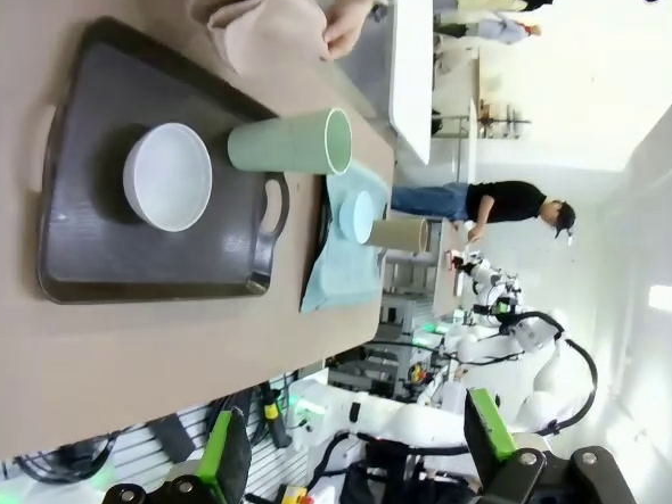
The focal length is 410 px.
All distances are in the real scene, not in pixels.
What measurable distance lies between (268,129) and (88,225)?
0.261 m

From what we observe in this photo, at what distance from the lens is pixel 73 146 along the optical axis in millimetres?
362

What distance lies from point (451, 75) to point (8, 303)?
3.767m

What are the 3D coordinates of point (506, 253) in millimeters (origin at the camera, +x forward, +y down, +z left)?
(3827, 7, -1670)

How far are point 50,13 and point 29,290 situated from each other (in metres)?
0.281

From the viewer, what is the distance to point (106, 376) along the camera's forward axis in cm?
43.9

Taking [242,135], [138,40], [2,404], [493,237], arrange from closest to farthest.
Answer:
[2,404] → [138,40] → [242,135] → [493,237]

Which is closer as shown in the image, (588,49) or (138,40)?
(138,40)

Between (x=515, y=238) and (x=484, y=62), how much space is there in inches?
66.73

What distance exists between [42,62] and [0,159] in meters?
0.106

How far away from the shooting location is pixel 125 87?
41.3 centimetres

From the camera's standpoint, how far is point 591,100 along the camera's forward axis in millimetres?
3015

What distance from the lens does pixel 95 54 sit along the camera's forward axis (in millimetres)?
360

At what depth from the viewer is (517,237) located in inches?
148.45

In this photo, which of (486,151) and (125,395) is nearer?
(125,395)

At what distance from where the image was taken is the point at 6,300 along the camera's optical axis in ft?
0.986

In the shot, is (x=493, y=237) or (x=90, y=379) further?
(x=493, y=237)

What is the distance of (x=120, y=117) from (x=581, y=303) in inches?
165.86

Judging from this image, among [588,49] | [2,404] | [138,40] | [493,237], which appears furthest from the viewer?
[493,237]

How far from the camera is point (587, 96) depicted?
3019mm

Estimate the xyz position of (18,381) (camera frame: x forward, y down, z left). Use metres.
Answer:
(0.316, 0.131, 0.321)

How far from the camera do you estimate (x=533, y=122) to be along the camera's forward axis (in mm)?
3254

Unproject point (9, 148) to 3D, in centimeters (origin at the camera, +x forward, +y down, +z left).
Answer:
(28.8, -9.8, 30.0)
